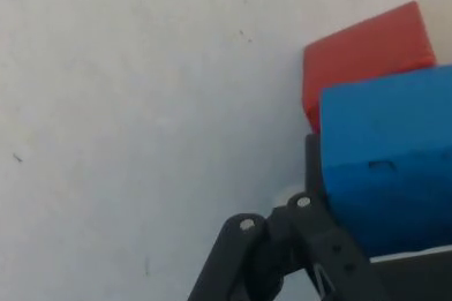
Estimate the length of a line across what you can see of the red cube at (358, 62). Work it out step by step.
Physical span ≈ 5.3 cm
Edge pixels: (303, 94), (425, 24)
Span in pixels = √((425 − 303)² + (94 − 24)²) = 141 px
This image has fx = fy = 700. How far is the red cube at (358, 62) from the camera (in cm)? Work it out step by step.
Depth = focal length × physical span ÷ span in pixels = 700 × 5.3 ÷ 141 = 26.3 cm
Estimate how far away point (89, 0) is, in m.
0.283
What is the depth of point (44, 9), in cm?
28.6
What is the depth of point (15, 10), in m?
0.286
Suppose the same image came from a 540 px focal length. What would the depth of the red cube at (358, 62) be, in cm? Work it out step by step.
Depth = focal length × physical span ÷ span in pixels = 540 × 5.3 ÷ 141 = 20.3 cm
